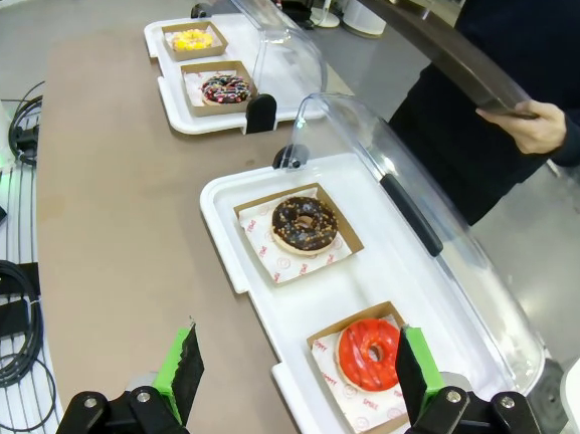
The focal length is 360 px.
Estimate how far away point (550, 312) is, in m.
1.669
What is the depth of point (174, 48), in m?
0.707
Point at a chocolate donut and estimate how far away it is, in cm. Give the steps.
Location: (305, 224)
Edges: (272, 226), (337, 226)
Apparent size = 337 - 272 = 65 px
True size ~ 9.2 cm
Distance from the camera = focal length * true size / apparent size = 360 * 9.2 / 65 = 51.0 cm
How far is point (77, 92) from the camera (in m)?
0.612
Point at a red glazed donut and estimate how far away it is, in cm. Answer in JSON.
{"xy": [367, 345], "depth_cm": 41.6}
